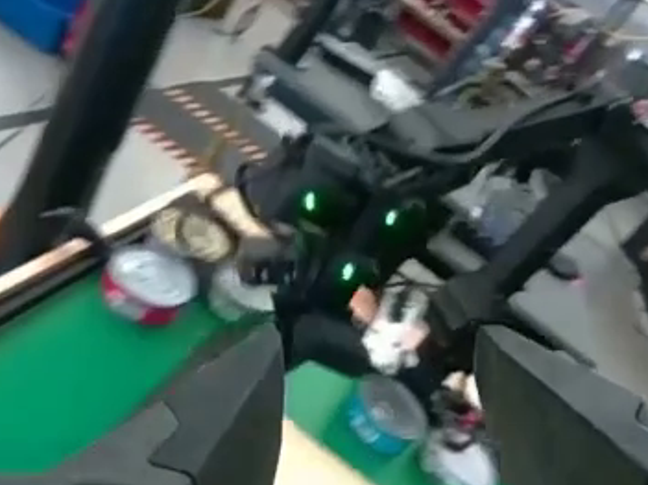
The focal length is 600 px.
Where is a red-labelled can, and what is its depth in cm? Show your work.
Location: (148, 279)
Edge pixels: (103, 272), (189, 300)
Apparent size = √((189 − 103)² + (300 − 272)²) = 90 px
True size ≈ 8.7 cm
Depth = focal length × true size ÷ apparent size = 600 × 8.7 ÷ 90 = 58.0 cm
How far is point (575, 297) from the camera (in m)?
1.189
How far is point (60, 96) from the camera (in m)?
1.059
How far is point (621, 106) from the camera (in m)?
0.526
